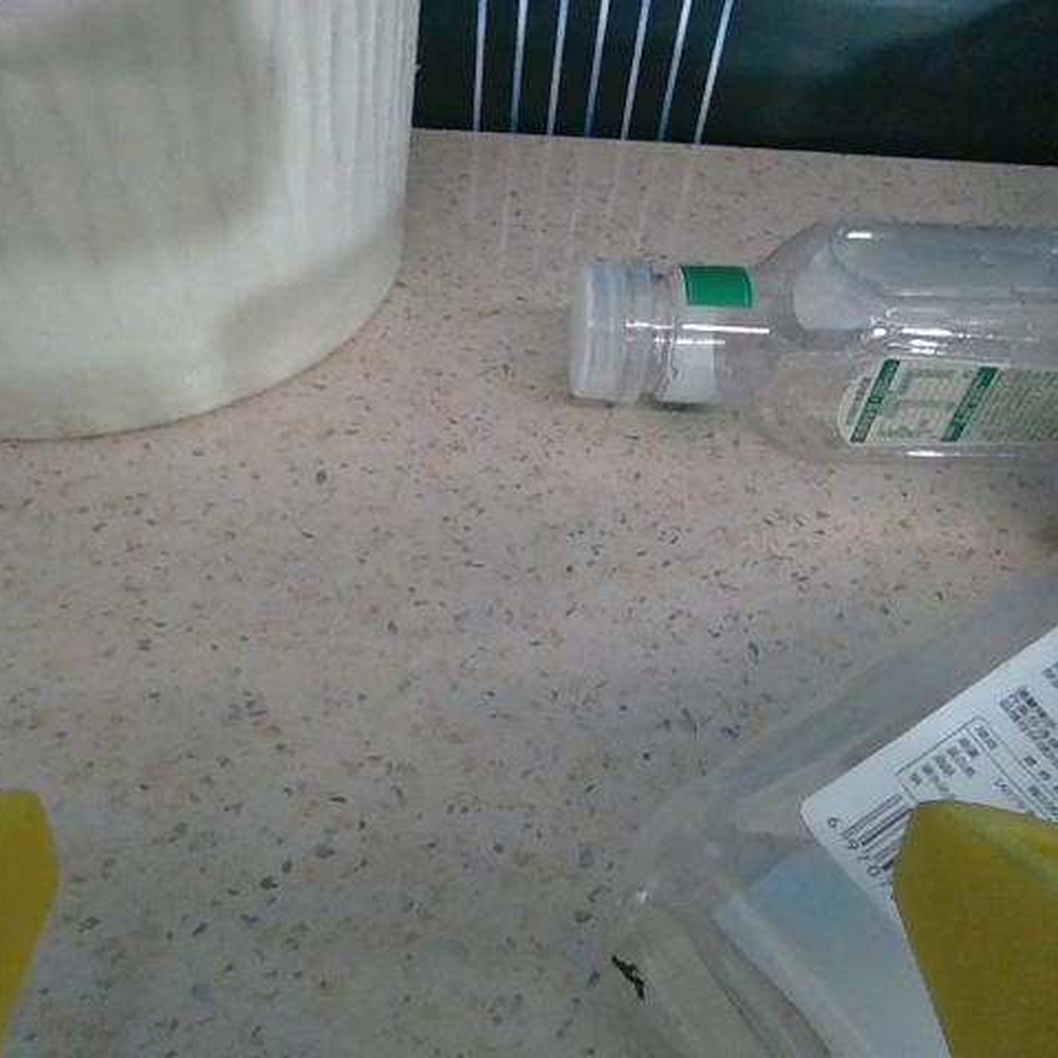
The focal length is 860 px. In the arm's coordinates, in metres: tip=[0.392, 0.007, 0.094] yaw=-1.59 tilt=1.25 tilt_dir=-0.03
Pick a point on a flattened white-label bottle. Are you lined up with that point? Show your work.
Flattened white-label bottle: at (1026, 732)
Where the gripper would land, going straight down: (447, 1044)
Offset right in the image ≈ 0.092 m
Offset up in the image ≈ 0.035 m
Image right, in the arm's axes = (cos(yaw), sin(yaw)) = (cos(-1.59), sin(-1.59)) = (-0.019, -1.000)
Image up, in the arm's axes = (-sin(yaw), cos(yaw)) = (1.000, -0.019)
Move = offset right × image right + offset up × image up = 0.092 × (-0.019, -1.000) + 0.035 × (1.000, -0.019) = (0.033, -0.093) m
Target = tip + move = (0.392, 0.007) + (0.033, -0.093) = (0.425, -0.086) m
Distance to move = √(0.033² + (-0.093)²) = 0.099 m
Lined up (within 0.02 m)? 0.099 ≥ 0.02, so no
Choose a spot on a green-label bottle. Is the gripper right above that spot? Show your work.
Green-label bottle: at (880, 342)
Where the gripper would land, going straight down: (447, 1044)
Offset right in the image ≈ 0.111 m
Offset up in the image ≈ 0.159 m
Image right, in the arm's axes = (cos(yaw), sin(yaw)) = (cos(-1.59), sin(-1.59)) = (-0.019, -1.000)
Image up, in the arm's axes = (-sin(yaw), cos(yaw)) = (1.000, -0.019)
Move = offset right × image right + offset up × image up = 0.111 × (-0.019, -1.000) + 0.159 × (1.000, -0.019) = (0.157, -0.114) m
Target = tip + move = (0.392, 0.007) + (0.157, -0.114) = (0.549, -0.107) m
Distance to move = √(0.157² + (-0.114)²) = 0.194 m
Lined up (within 0.02 m)? 0.194 ≥ 0.02, so no
